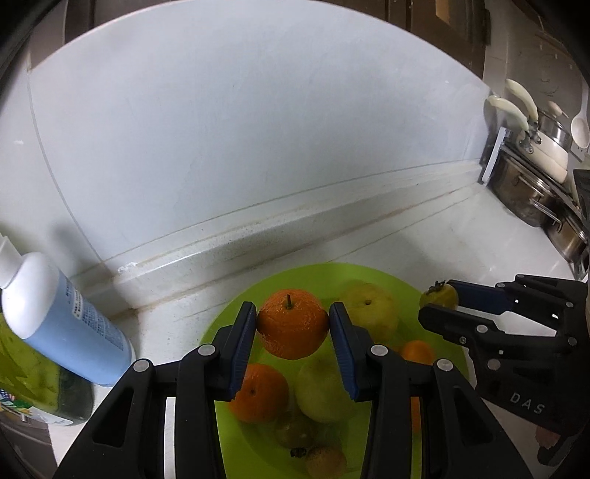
- the spot at (243,99) camera distance: 13.4 cm
- the spot at (216,172) distance to camera: 16.4 cm
- sensor-to-spot at (264,268) distance: 23.3 cm
- the spot at (293,240) depth: 23.6 cm
- the spot at (278,103) distance from viewpoint: 14.7 cm
